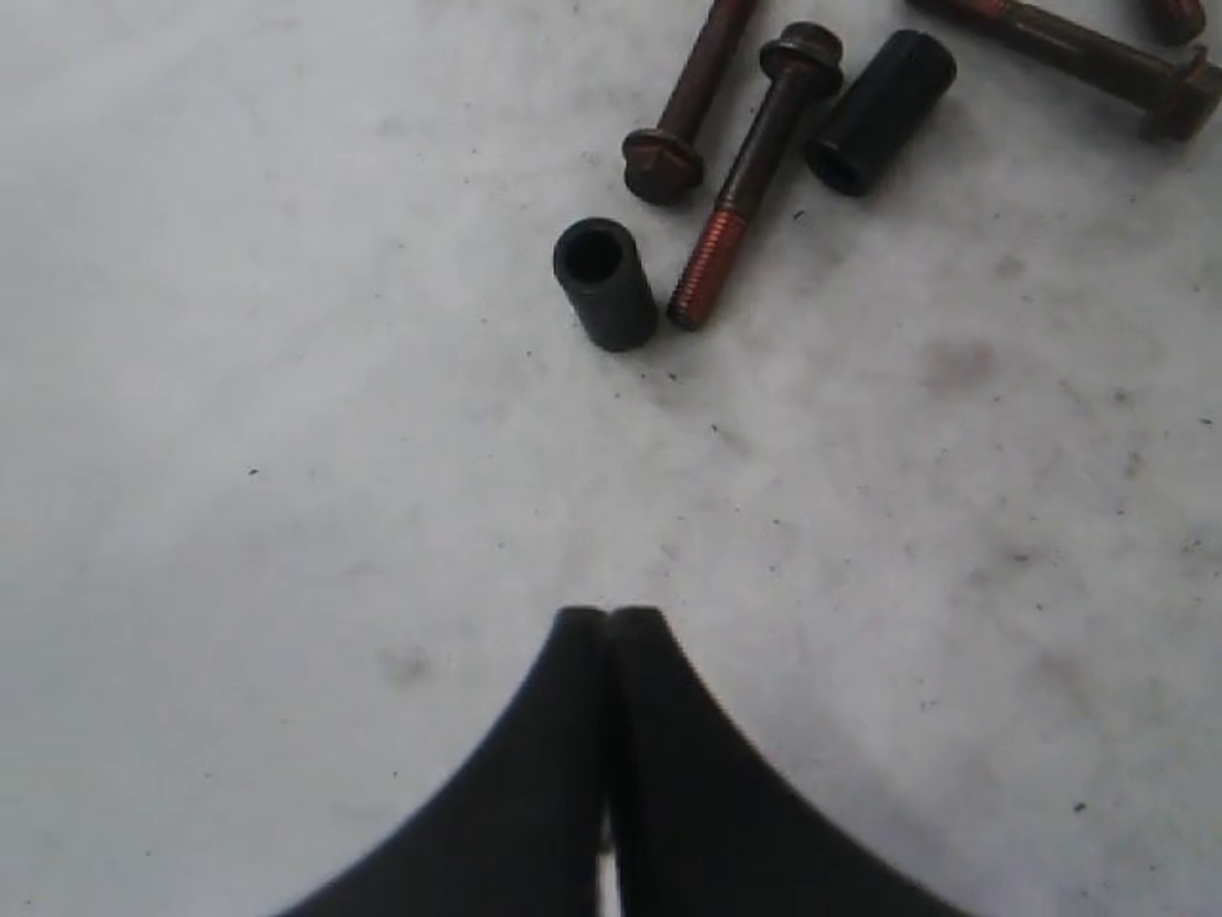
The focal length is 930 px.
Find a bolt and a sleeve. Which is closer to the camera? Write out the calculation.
Bolt: pixel (755, 165), depth ≈ 21.6 cm
Sleeve: pixel (606, 281), depth ≈ 18.9 cm
Compare the depths: 18.9 < 21.6
Closer: sleeve
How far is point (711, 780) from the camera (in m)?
0.078
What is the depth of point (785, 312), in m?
0.214
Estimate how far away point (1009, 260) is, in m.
0.207
